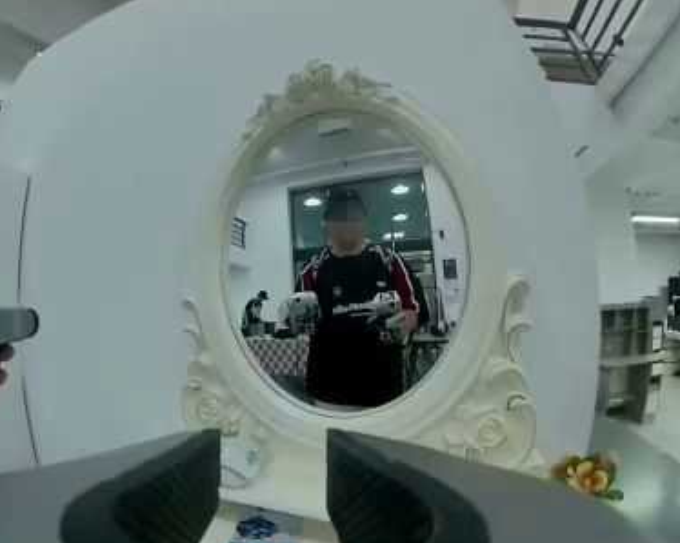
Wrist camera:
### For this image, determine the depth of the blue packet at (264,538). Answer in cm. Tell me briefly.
That's 31.6 cm.

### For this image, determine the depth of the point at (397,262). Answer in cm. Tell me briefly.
That's 49.5 cm.

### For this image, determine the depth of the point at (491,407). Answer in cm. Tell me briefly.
That's 38.6 cm.

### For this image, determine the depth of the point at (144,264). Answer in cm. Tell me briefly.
That's 56.5 cm.

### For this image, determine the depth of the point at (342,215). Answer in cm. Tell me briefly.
That's 52.3 cm.

